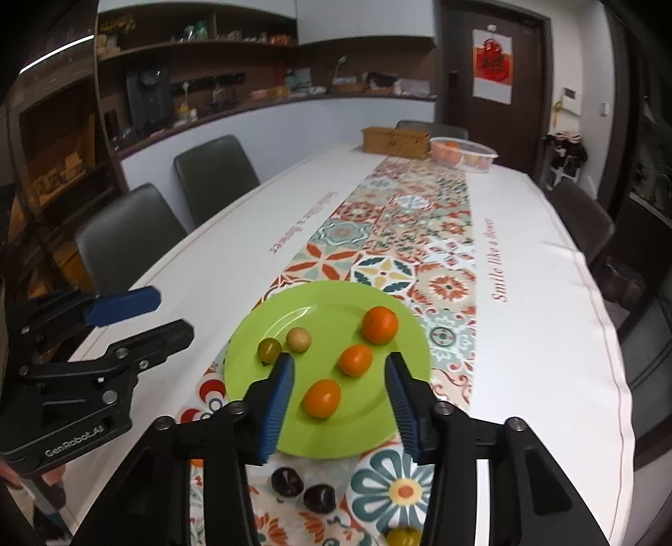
| pixel <205, 118> z distance from camera | 878 mm |
| distance from camera to pixel <347, 301> | 323 mm |
| farther target (pixel <500, 293>, pixel <359, 90>) | pixel <359, 90> |
| spatial distance pixel <525, 343> to pixel <347, 301> | 245 mm |
| more distant of pixel <461, 371> / pixel <313, 157> | pixel <313, 157> |
